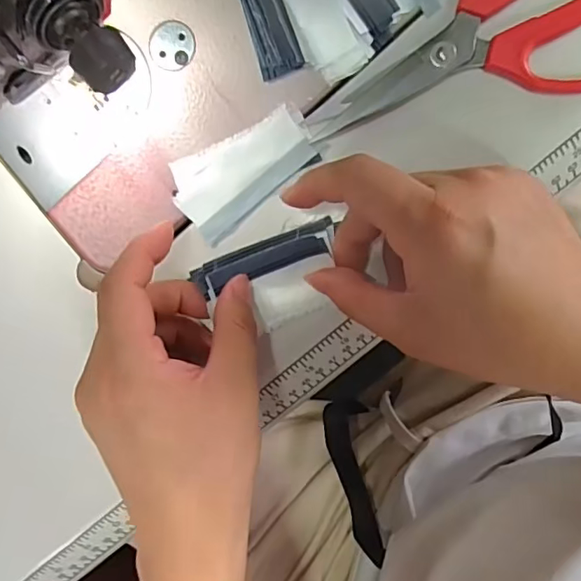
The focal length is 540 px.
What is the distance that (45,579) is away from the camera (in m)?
0.340

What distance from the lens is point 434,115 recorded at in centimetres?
27.2

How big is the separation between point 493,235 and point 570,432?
0.237 m

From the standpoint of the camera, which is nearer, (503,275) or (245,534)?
(503,275)

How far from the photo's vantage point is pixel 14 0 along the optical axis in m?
0.158

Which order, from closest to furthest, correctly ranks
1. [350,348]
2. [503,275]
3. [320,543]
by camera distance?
[503,275]
[350,348]
[320,543]

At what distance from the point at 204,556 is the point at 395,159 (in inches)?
8.24

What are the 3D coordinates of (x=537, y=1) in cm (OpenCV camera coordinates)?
(11.6, -13.5, 25.4)

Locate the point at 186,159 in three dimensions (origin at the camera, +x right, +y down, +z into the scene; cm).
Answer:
(-5.5, -7.0, 28.9)

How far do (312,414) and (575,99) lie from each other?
1.151ft

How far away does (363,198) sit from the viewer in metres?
0.218

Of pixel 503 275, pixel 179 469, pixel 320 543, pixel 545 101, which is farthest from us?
pixel 320 543

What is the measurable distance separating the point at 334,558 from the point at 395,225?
0.343m

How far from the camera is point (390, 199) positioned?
21.1 centimetres

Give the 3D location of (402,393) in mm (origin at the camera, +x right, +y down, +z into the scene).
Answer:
(102, 93, 493)

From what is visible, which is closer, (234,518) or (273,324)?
(234,518)

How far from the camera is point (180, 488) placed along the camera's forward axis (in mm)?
229

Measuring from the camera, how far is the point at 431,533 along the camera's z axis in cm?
32.7

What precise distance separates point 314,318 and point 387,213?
0.303 ft

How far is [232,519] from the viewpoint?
23.9 centimetres

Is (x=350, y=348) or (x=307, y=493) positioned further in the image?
(x=307, y=493)

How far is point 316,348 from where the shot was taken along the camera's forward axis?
0.297 meters

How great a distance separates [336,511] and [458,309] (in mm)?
303
